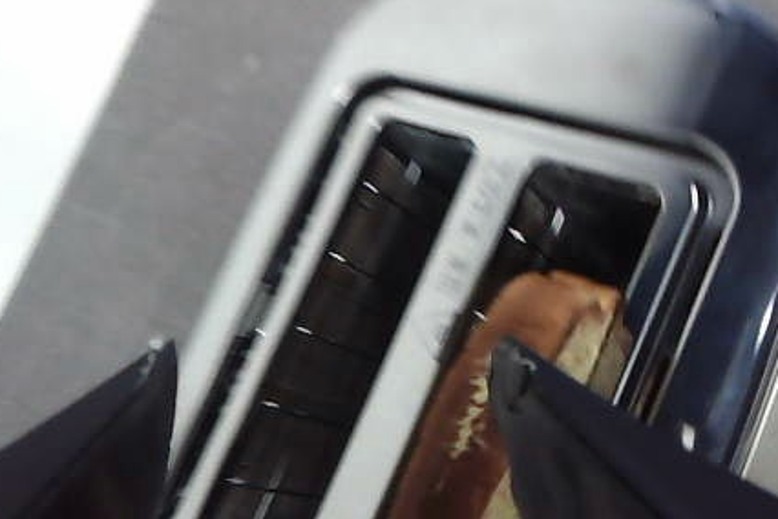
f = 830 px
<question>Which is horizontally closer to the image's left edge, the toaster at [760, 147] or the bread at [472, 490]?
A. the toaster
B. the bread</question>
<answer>B</answer>
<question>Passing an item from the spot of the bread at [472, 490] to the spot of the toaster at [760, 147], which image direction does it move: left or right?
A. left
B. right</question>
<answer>B</answer>
